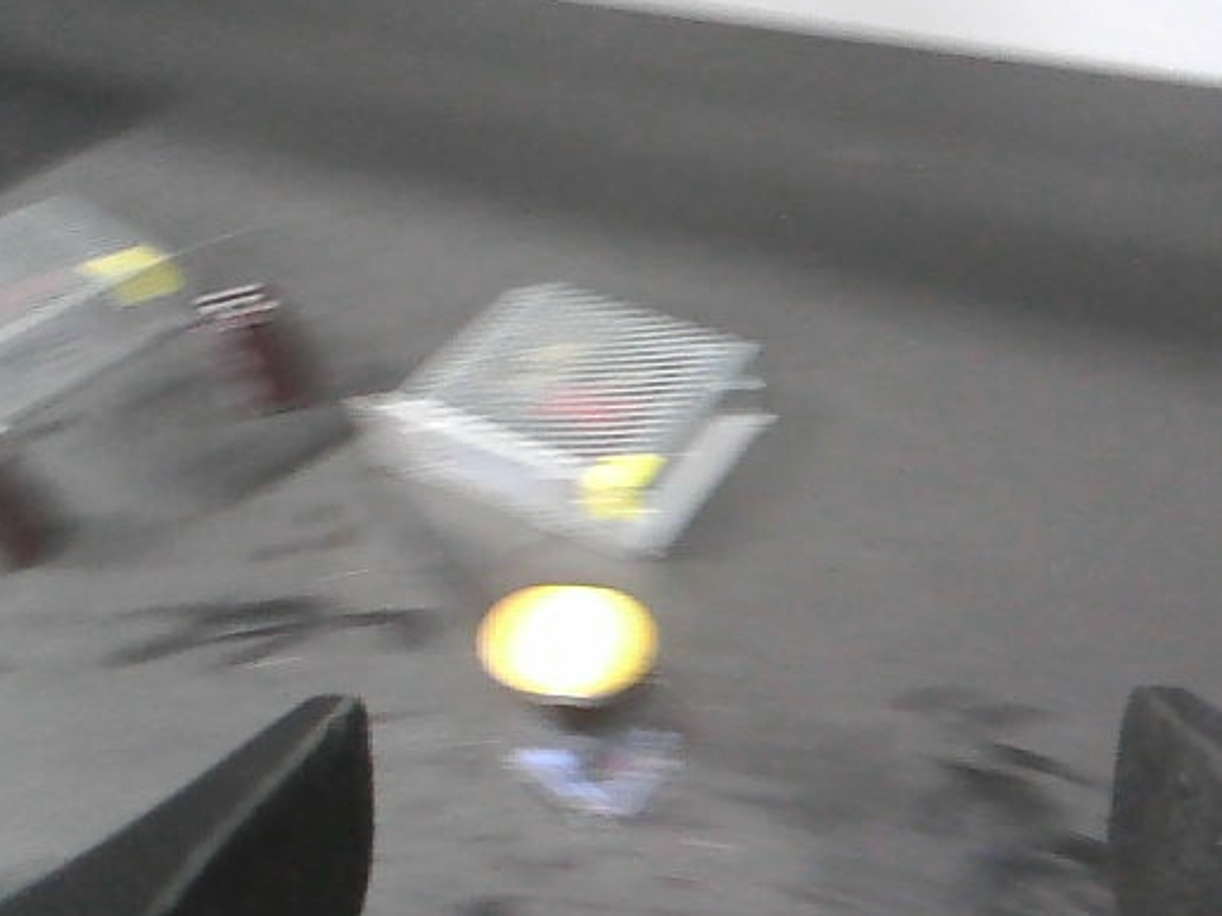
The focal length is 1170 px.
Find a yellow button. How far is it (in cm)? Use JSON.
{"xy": [554, 641], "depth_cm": 34.3}
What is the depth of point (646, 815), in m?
0.386
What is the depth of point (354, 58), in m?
0.812
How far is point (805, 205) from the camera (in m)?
0.657
